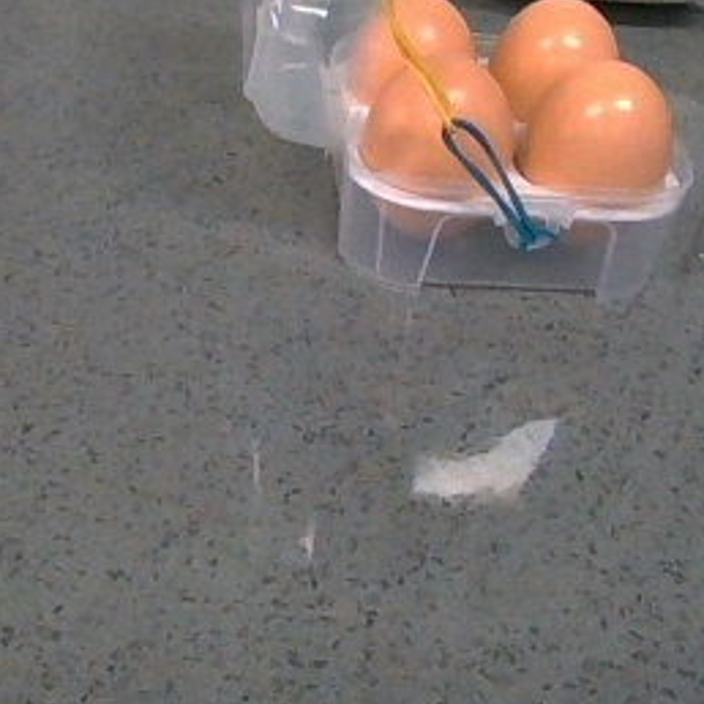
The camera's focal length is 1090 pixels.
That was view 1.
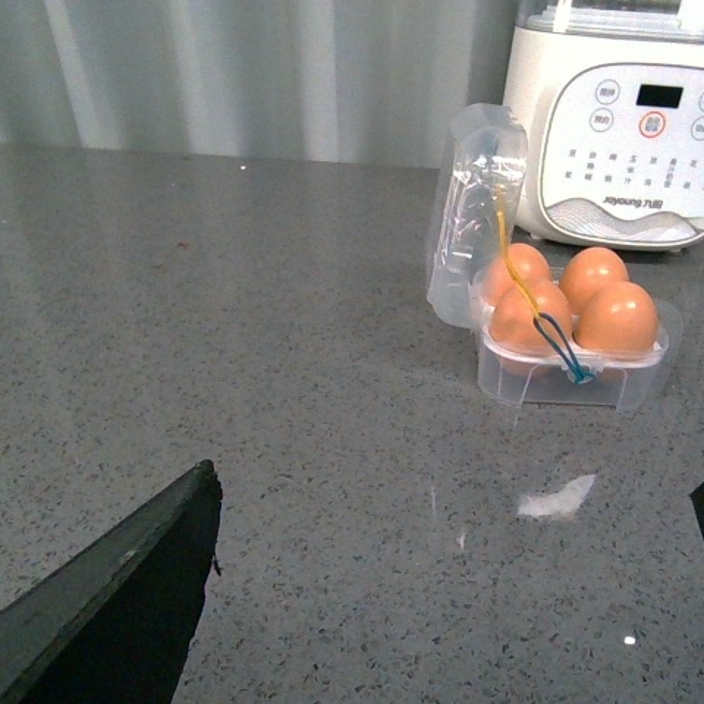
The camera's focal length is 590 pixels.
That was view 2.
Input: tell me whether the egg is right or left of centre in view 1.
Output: right
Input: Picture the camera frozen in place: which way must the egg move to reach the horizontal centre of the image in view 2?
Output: left
